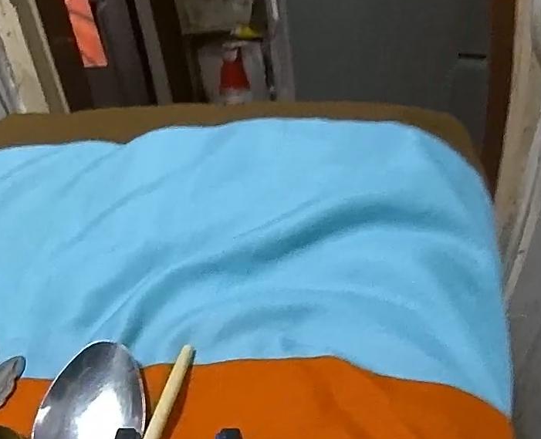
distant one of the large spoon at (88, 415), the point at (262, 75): the point at (262, 75)
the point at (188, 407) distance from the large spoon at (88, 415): 0.033 m
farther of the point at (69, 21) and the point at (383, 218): the point at (69, 21)
